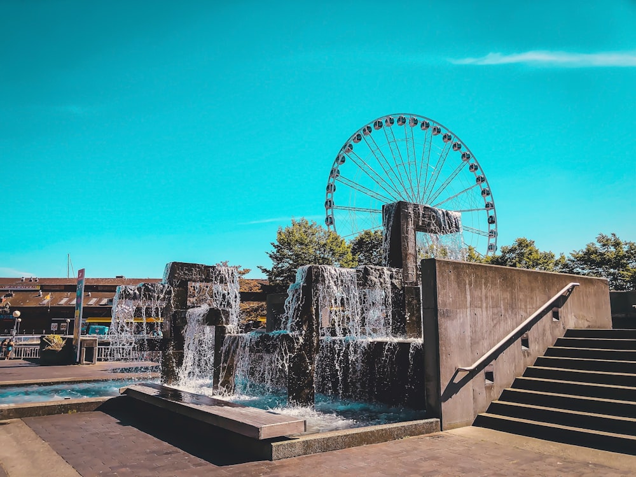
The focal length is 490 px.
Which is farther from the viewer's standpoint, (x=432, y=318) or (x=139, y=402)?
(x=139, y=402)

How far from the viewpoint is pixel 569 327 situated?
10523 millimetres

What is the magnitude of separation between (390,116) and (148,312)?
23.3 m

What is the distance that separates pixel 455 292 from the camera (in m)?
8.24

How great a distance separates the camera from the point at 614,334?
962cm

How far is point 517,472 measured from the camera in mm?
5434

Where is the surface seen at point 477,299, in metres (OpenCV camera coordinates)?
(2.85, 1.09, 8.63)

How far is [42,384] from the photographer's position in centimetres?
1359

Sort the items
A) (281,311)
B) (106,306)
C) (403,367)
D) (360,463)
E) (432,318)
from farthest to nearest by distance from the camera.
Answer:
(106,306) → (281,311) → (403,367) → (432,318) → (360,463)

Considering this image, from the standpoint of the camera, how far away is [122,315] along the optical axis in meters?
19.4

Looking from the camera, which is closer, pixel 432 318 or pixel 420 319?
pixel 432 318

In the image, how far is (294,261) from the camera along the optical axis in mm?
38906

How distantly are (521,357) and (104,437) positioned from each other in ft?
23.9

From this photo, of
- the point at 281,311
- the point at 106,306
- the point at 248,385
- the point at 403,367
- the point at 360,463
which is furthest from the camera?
the point at 106,306

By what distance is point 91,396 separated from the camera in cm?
1185

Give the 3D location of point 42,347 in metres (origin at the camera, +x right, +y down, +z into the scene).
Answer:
(-12.19, 4.81, 21.45)

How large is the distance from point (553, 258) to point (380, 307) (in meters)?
34.6

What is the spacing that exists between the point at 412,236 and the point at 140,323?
102 ft

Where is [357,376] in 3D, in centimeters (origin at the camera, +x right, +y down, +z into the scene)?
(83, 292, 1033)

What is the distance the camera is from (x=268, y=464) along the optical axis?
5699 millimetres

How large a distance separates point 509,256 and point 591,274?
20.3 feet

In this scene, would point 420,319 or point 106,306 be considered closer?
point 420,319

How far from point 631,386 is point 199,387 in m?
9.67
